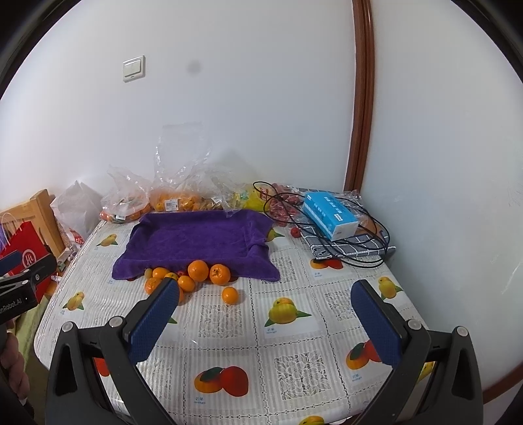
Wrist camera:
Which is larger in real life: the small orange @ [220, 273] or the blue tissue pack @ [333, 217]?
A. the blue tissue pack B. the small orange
A. the blue tissue pack
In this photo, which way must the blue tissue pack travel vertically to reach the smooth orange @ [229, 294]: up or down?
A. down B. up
A. down
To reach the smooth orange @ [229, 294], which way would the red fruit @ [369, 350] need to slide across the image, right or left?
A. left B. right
A. left
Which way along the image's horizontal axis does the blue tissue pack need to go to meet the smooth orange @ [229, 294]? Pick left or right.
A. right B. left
B. left
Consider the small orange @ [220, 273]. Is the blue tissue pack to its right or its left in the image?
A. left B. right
B. right
